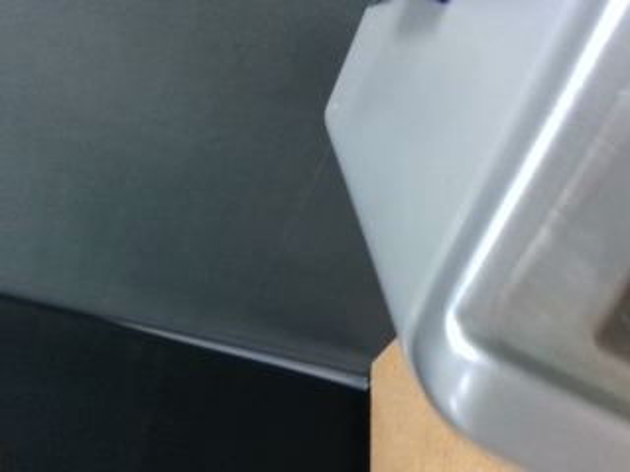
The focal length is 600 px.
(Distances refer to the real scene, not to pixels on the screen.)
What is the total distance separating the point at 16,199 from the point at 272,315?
0.28 metres

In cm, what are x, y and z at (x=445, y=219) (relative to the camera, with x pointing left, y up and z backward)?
(-2.4, 0.3, -12.0)

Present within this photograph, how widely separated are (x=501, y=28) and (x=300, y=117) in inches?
15.52

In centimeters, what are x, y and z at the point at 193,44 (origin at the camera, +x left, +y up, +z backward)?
(10.2, 14.8, -46.9)

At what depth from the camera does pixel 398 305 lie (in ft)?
0.43

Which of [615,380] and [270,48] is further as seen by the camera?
[270,48]

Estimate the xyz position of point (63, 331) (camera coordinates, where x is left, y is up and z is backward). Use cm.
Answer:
(28.1, -10.4, -65.2)

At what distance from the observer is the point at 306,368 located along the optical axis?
2.379 ft

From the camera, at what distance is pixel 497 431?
0.11 m

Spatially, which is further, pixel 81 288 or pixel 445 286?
pixel 81 288

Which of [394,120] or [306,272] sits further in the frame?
[306,272]

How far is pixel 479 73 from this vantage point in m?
0.13

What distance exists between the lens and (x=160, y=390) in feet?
2.12

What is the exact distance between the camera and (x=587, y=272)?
0.10 m

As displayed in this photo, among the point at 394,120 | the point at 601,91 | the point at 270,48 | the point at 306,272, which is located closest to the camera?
the point at 601,91

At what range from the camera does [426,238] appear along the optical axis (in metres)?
0.13

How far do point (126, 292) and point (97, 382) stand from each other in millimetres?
97

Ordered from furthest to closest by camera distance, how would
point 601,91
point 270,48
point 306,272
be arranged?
point 306,272
point 270,48
point 601,91

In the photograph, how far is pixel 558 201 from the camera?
0.329ft

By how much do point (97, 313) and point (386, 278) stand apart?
1.969 ft

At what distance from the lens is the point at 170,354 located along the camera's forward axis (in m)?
0.68

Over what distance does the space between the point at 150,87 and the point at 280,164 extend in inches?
4.95

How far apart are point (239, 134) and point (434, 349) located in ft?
1.41
